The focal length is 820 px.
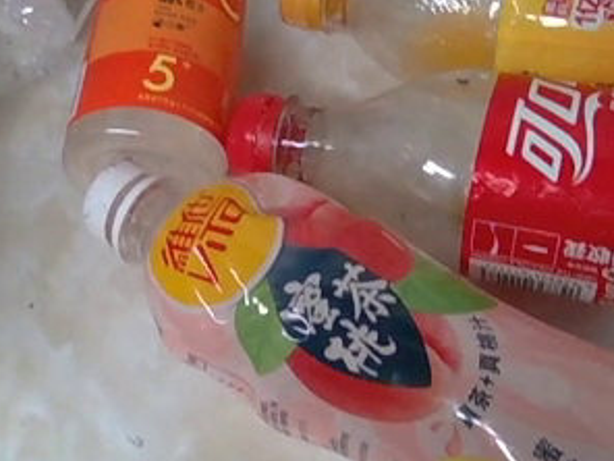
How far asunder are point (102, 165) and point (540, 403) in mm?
149

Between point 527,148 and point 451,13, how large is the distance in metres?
0.062

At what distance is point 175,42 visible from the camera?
0.273 metres

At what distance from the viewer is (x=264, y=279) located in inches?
8.66

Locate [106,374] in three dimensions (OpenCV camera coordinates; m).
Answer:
(-0.072, 0.052, 0.288)

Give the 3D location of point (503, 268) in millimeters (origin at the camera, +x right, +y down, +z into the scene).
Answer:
(54, 10, 243)

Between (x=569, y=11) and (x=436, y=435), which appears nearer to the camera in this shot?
(x=436, y=435)

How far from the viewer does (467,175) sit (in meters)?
0.234

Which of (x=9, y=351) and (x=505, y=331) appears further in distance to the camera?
(x=9, y=351)

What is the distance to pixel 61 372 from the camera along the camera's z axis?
29.1 cm

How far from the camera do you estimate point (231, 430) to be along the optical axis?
27.4cm

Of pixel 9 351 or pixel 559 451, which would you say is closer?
pixel 559 451

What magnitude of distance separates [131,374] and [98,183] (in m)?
0.071

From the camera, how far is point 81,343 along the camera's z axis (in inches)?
11.61

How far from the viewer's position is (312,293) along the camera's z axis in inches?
8.51

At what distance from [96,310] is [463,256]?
5.36 inches

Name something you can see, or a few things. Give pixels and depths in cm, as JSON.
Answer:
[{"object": "pink peach bottle", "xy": [395, 347], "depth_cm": 21.1}, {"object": "orange NFC bottle", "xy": [162, 36], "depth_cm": 27.2}, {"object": "red-labelled bottle", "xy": [561, 192], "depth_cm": 22.7}]

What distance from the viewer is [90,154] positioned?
26.5 cm
